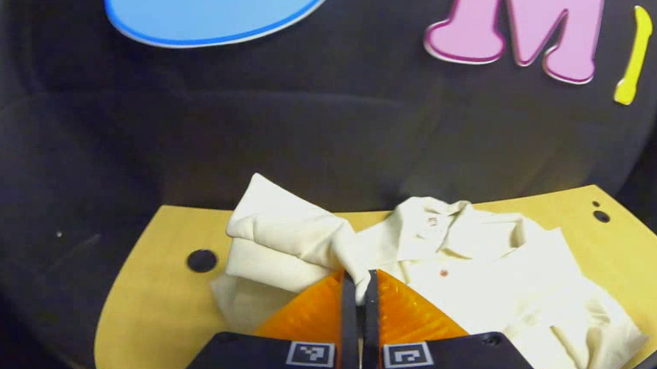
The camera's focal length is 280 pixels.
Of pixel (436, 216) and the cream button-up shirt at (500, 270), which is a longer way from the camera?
Pixel (436, 216)

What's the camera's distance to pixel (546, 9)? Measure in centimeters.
20.5 cm

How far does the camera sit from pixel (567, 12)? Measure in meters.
0.200 m

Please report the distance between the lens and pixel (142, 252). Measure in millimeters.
400 mm

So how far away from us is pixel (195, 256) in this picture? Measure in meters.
0.414 m

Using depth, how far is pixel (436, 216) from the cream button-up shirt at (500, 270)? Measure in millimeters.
166 mm

